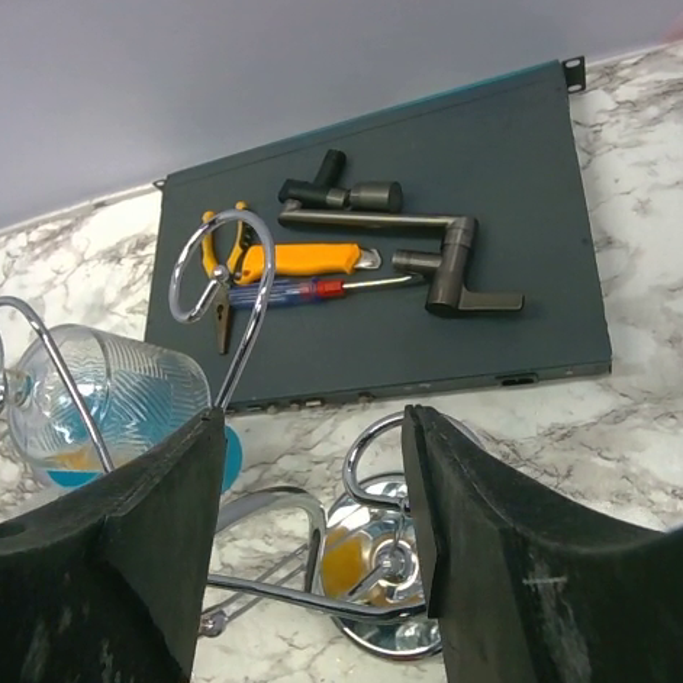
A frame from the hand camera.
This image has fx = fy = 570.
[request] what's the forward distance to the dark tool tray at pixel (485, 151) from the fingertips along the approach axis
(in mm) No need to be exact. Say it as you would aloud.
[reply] Three hundred seventy-nine millimetres.
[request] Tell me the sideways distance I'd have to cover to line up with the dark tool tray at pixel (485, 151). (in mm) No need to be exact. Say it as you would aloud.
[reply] Right by one hundred thirty-nine millimetres.
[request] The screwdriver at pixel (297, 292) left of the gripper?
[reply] Yep.
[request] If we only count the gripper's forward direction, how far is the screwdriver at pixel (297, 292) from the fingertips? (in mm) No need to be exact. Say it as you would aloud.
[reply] Two hundred ninety-one millimetres.
